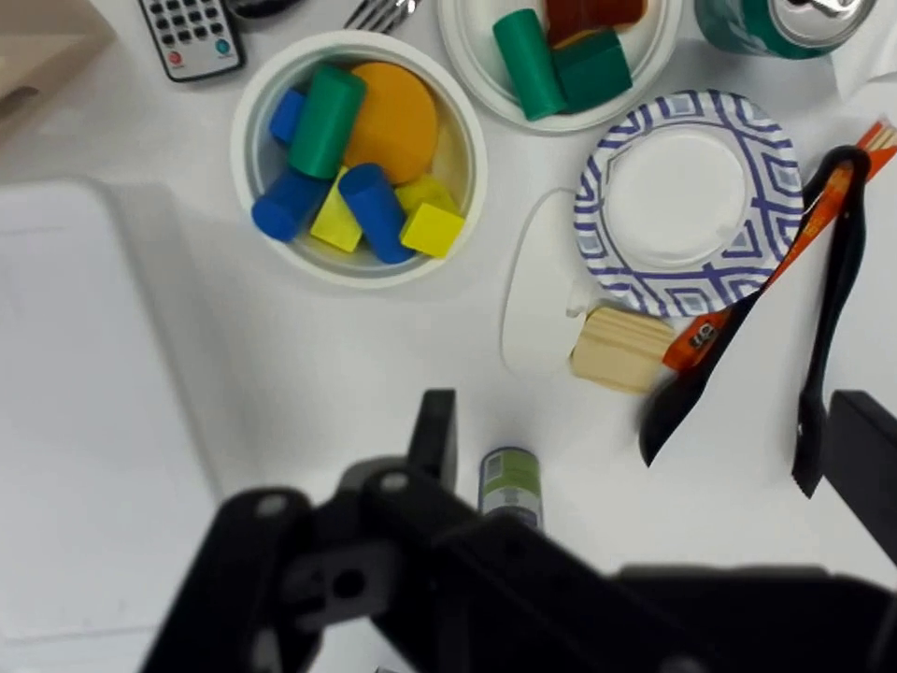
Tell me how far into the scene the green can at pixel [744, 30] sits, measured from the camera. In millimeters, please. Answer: Roughly 360 mm from the viewpoint.
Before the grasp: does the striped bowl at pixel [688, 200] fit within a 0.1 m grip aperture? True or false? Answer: false
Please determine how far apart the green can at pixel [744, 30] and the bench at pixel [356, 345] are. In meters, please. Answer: Around 0.34 m.
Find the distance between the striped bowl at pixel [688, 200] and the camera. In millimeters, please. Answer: The depth is 483 mm.
